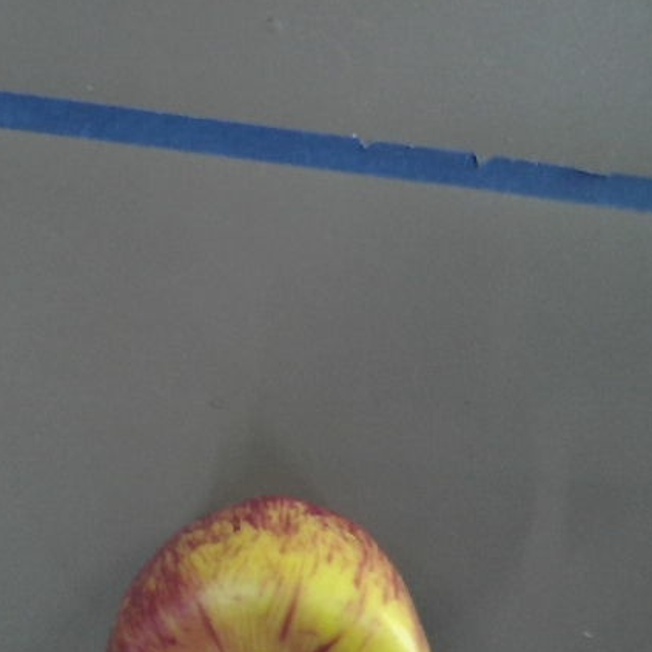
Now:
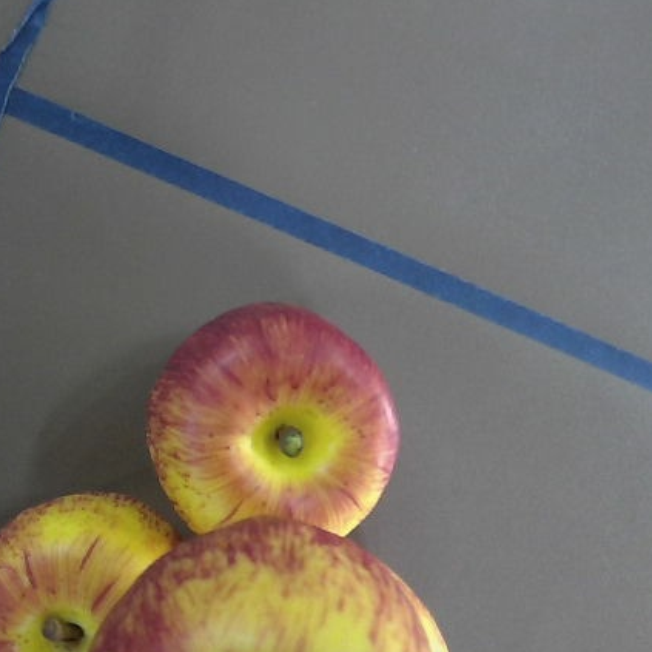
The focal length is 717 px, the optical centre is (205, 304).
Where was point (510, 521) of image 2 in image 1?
out of view
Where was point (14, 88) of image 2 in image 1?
out of view
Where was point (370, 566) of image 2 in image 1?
moved
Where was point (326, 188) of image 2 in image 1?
out of view
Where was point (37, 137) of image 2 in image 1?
out of view
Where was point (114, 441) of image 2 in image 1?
out of view
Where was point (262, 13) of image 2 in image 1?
out of view
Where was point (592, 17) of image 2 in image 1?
out of view
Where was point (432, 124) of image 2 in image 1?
out of view
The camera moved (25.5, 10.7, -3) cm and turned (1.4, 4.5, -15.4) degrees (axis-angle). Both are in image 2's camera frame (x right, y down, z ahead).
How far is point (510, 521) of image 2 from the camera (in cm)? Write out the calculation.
In image 1: out of view, so can't triangulate
Depth by eye ≈ 26.1 cm
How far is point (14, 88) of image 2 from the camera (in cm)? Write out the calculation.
In image 1: out of view, so can't triangulate
Depth by eye ≈ 24.0 cm
